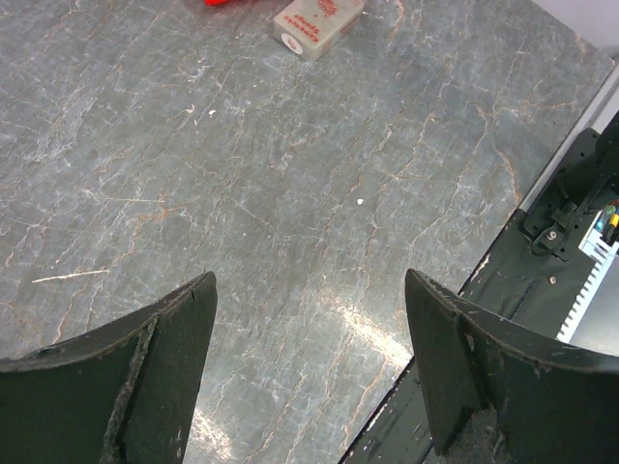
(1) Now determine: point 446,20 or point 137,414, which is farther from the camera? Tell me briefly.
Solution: My answer is point 446,20.
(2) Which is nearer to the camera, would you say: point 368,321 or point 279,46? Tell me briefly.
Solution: I'd say point 368,321.
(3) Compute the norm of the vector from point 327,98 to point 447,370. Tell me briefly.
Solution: Somewhere around 42.6 centimeters.
